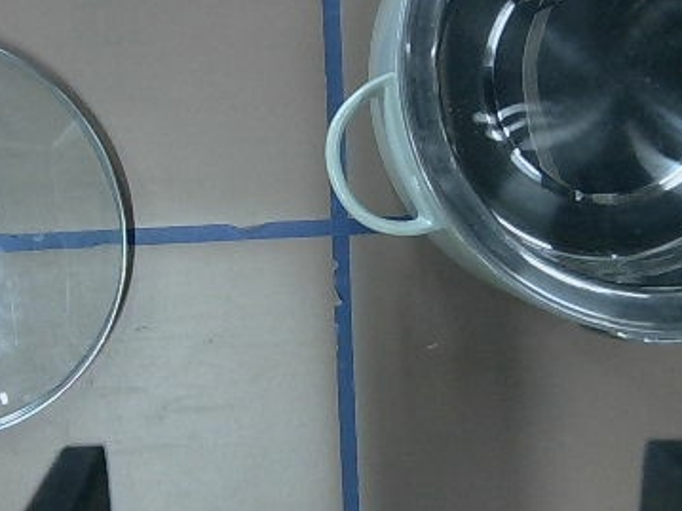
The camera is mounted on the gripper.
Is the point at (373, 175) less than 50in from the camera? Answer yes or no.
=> yes
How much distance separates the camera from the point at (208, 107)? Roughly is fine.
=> ~50cm
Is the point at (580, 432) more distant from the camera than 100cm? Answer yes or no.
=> no
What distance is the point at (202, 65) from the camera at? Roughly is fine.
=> ~50cm
